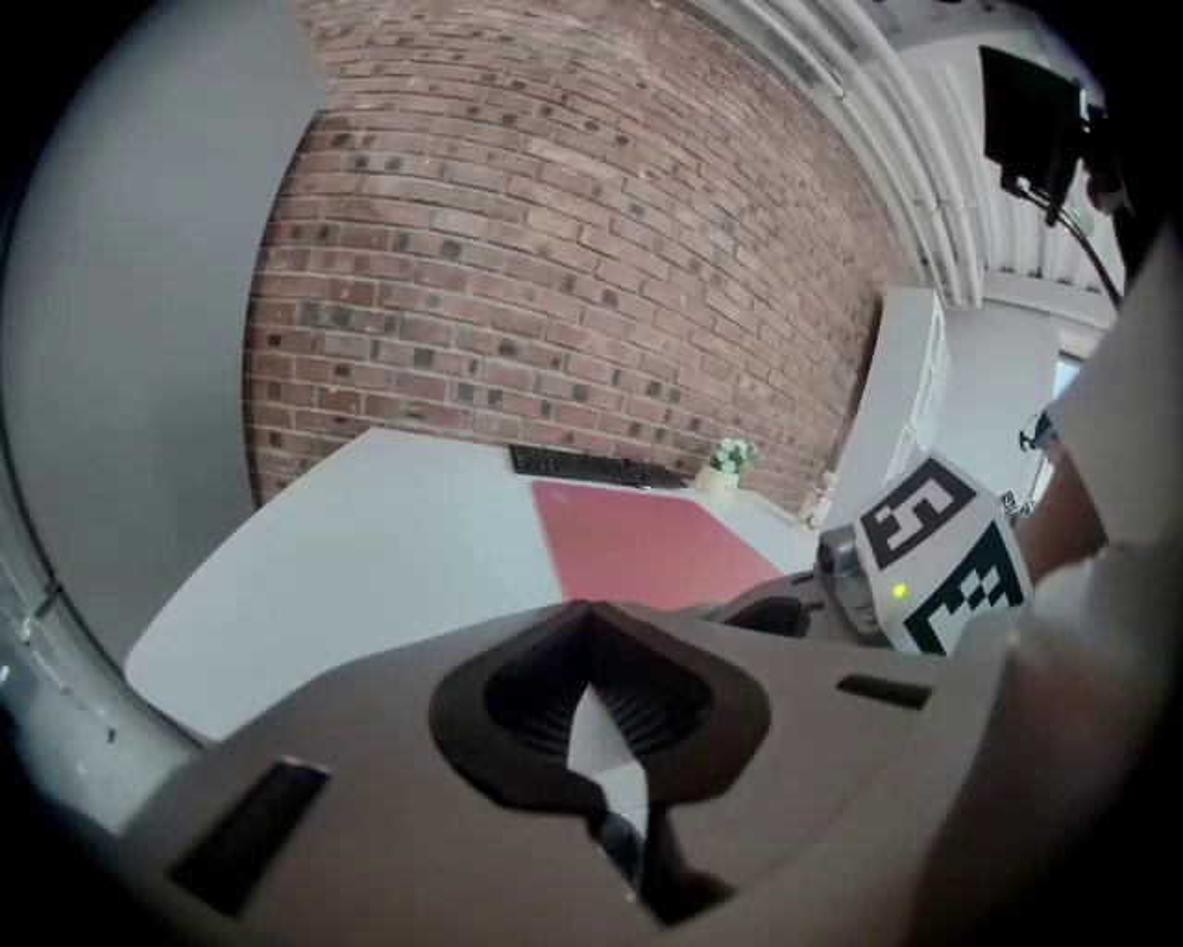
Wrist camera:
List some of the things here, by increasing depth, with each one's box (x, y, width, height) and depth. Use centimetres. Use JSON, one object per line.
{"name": "red desk mat", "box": [532, 481, 248, 129], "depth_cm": 39.1}
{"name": "black keyboard", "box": [508, 446, 180, 42], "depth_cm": 54.1}
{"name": "small clear bottle", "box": [797, 472, 40, 61], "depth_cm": 63.3}
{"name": "potted plant", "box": [693, 437, 65, 62], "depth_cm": 72.4}

